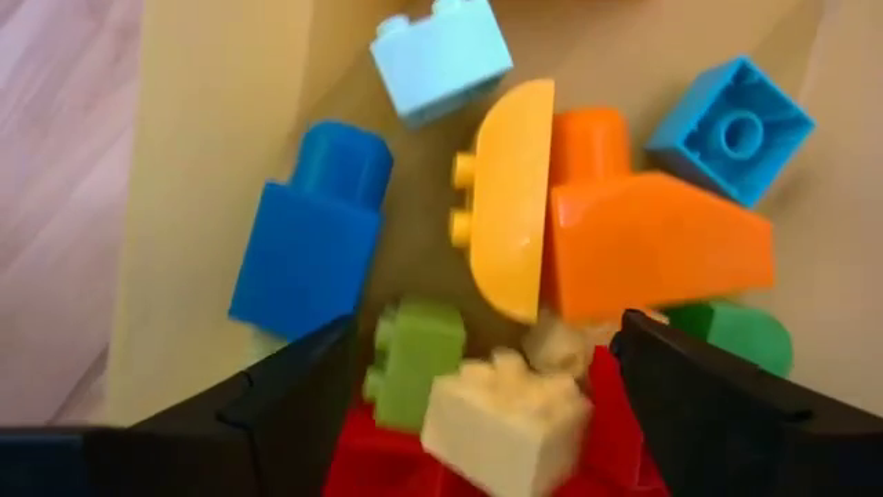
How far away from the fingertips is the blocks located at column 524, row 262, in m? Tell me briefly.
The separation between the fingertips and the blocks located at column 524, row 262 measures 0.023 m.
